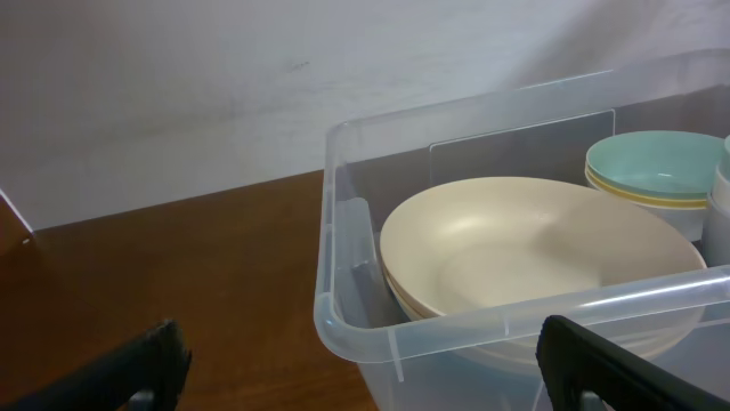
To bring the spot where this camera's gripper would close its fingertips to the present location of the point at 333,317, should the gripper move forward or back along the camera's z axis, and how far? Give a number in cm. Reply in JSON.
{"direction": "forward", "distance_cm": 5.5}

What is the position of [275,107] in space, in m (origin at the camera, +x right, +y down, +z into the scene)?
(-0.142, -0.153, 0.574)

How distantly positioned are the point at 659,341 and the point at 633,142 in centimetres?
26.7

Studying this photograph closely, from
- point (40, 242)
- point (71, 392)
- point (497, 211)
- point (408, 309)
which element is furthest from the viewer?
point (40, 242)

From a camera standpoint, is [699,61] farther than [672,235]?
Yes

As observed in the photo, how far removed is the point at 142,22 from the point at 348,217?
18.25 inches

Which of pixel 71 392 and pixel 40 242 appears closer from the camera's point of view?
pixel 71 392

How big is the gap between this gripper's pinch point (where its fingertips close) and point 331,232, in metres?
0.110

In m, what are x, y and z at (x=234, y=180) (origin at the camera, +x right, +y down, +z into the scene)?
(-0.223, -0.043, 0.625)

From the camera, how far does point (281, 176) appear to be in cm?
62.9

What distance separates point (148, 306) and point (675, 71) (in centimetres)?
59.0

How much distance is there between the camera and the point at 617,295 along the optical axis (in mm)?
137

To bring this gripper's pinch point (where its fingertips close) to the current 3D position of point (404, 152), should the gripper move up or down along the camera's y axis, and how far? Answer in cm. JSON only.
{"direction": "up", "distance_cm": 8.9}

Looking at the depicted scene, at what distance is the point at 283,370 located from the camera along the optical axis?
294mm

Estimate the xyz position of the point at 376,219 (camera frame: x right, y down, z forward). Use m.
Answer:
(0.011, 0.015, 0.413)

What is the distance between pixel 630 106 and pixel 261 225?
0.447 meters

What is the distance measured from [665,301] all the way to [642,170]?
0.990 feet

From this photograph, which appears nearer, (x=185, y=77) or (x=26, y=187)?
(x=185, y=77)

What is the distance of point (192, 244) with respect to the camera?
0.489m

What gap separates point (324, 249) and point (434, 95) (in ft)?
1.509

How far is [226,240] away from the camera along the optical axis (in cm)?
48.4

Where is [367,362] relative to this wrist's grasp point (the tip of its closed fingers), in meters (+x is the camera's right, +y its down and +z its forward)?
(0.001, 0.026, 0.045)

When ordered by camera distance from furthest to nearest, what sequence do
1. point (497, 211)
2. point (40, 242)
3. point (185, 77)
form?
point (40, 242) > point (185, 77) > point (497, 211)

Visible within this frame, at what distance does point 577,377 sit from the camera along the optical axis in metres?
0.079

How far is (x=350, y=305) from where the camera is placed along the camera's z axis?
0.183 meters

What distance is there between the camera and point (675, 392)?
5.9 centimetres

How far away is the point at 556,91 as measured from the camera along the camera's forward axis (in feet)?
1.182
